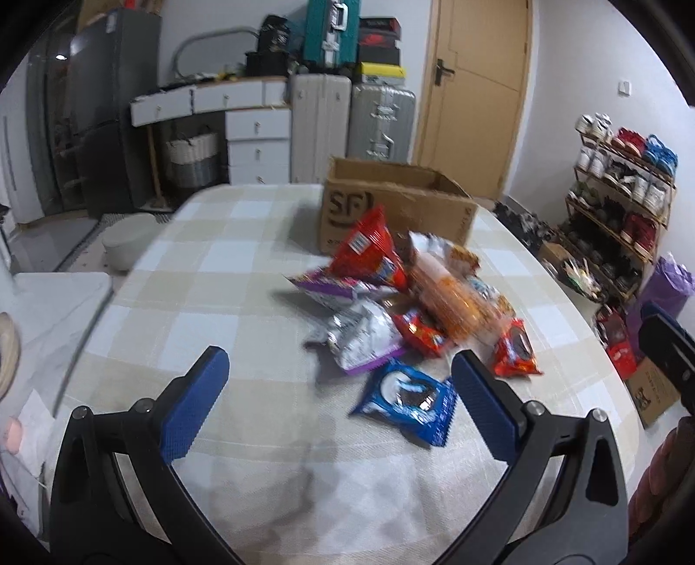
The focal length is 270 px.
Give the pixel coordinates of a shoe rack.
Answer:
(621,191)

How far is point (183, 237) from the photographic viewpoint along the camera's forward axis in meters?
0.521

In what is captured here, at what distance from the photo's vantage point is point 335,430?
10.24 inches

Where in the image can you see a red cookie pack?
(515, 350)

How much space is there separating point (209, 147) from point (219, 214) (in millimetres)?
1373

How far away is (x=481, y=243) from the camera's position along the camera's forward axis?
605mm

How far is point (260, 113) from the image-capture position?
1414mm

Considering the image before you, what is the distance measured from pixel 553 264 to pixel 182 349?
2.139 meters

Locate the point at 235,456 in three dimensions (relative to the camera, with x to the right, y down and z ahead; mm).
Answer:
(-114, 193, 220)

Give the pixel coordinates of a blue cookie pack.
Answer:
(406,396)

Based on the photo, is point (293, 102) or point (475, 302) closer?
point (475, 302)

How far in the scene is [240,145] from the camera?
155.7 centimetres

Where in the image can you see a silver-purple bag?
(363, 337)

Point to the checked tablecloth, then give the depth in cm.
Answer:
(209, 278), 43.3 cm

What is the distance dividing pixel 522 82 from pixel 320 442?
3.402 meters

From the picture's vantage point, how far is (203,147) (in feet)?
5.048

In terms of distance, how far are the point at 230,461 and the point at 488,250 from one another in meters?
0.655

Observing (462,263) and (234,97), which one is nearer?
(462,263)

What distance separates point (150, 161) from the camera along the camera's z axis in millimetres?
1617

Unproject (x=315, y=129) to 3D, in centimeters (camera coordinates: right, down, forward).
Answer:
(-16.7, -91.1, 149.8)

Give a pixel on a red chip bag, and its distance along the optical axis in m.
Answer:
(374,257), 0.348 m

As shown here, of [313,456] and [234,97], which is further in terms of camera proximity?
[234,97]

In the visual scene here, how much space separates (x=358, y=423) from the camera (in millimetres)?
268
